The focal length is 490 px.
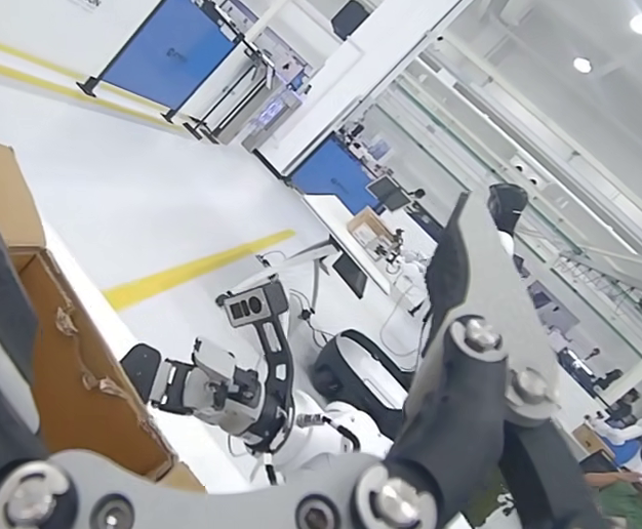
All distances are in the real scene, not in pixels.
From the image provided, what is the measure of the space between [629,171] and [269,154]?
6016 mm

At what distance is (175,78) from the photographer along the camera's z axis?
413.7cm

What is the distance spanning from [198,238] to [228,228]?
0.656 m

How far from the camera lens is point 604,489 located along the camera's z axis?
3056 mm

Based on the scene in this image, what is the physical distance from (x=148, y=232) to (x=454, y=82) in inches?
311.64

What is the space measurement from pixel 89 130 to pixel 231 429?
2921mm

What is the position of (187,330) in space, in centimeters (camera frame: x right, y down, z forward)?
(-60.7, 31.0, 226.9)

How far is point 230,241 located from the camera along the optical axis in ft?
11.751

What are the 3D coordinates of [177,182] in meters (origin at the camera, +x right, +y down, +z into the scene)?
(-1.062, -0.603, 3.584)

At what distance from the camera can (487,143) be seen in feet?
30.531

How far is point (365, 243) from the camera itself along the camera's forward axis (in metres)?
2.721

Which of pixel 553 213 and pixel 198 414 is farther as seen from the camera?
pixel 553 213

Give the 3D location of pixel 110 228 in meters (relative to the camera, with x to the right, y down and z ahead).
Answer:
(-1.018, -0.161, 2.280)

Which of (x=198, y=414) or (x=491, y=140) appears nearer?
(x=198, y=414)

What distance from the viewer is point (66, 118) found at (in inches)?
106.14

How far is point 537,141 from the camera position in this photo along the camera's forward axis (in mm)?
9130

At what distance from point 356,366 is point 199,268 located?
101.4 cm

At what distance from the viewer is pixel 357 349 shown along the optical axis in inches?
119.02

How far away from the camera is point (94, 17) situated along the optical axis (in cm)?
271.2

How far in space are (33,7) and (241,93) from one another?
3.504m
